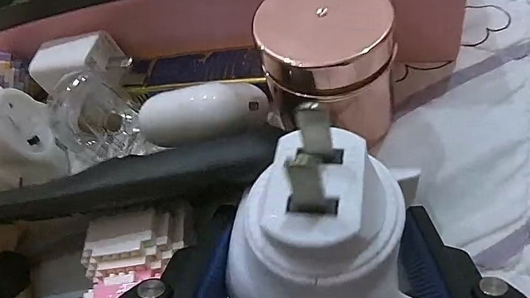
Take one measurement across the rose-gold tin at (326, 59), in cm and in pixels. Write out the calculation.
Actual size ≈ 4.0 cm
Edge pixels: (262, 59), (393, 59)
Apparent size = 393 − 262 = 131 px
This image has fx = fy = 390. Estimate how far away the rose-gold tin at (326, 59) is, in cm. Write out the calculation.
Depth = focal length × actual size / apparent size = 390 × 4.0 / 131 = 11.9 cm
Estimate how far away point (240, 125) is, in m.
0.13
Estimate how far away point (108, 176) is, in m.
0.11
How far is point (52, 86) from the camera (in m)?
0.16
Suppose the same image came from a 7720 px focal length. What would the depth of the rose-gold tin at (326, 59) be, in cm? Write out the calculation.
Depth = focal length × actual size / apparent size = 7720 × 4.0 / 131 = 235.7 cm
